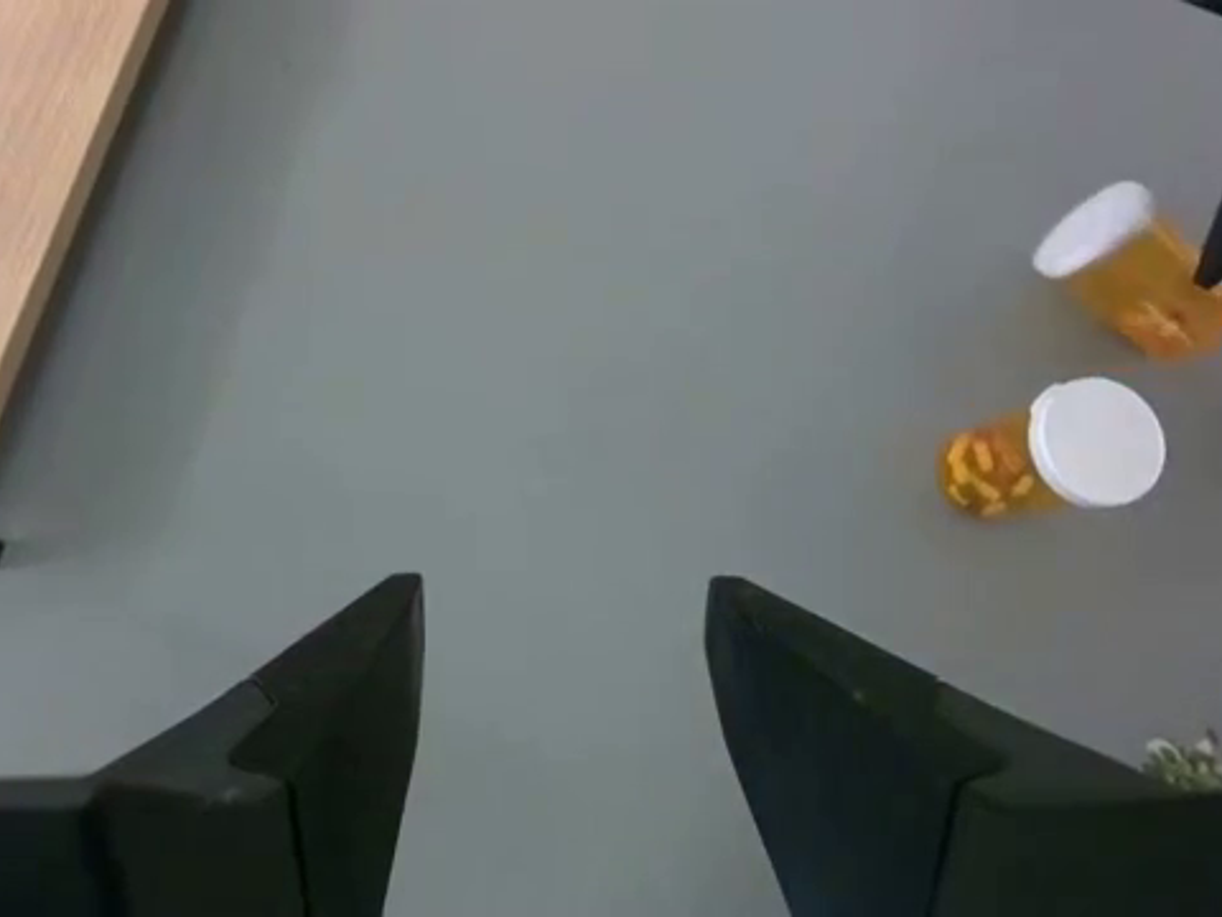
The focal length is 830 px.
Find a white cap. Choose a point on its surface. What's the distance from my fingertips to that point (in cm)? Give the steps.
Where the fingertips would meet: at (569, 612), depth: about 11.0 cm
White cap: at (1093, 424), depth: about 28.6 cm
Forward = object depth - fingertip depth = 28.6 - 11.0 = 17.6 cm
Right of the fingertips: about 20.0 cm
Down from the fingertips: about -3.4 cm
Straight-line distance = sqrt(forward^2 + right^2 + down^2) = sqrt(17.6^2 + 20.0^2 + (-3.4)^2) = 26.9 cm
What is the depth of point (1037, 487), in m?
0.31
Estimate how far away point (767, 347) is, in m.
0.35
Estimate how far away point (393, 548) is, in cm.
31.5
